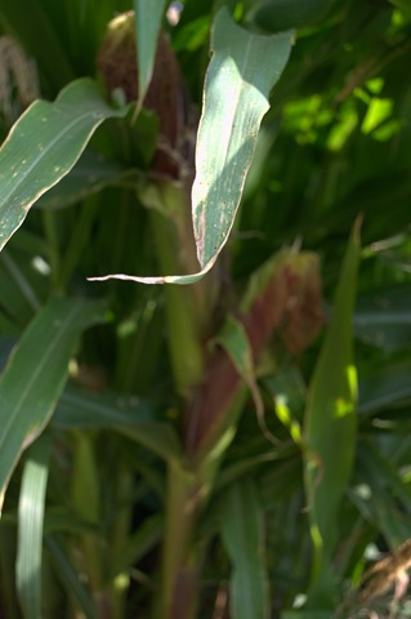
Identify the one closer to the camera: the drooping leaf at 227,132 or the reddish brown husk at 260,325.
The drooping leaf sits closer.
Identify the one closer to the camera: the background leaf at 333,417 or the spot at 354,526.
The background leaf at 333,417 sits closer.
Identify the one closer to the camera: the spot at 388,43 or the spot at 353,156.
The spot at 388,43 sits closer.
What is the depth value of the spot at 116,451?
The spot at 116,451 sits about 1.56m away.
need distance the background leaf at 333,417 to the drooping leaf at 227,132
Looks like 0.49m.
